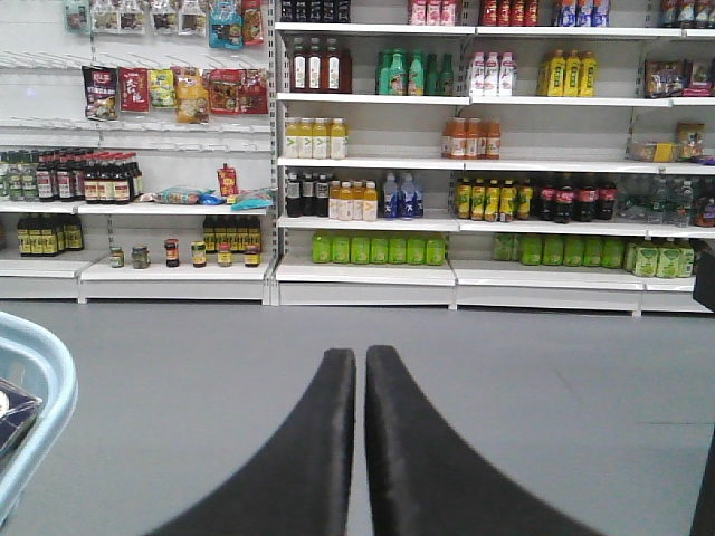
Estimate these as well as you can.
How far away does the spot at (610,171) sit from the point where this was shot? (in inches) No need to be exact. 101 in
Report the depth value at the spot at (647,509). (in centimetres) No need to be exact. 144 cm
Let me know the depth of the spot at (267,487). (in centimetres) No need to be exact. 7 cm
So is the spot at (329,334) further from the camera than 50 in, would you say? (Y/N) Y
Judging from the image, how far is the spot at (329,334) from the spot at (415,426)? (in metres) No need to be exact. 2.37 m
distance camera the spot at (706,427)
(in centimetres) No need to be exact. 181 cm
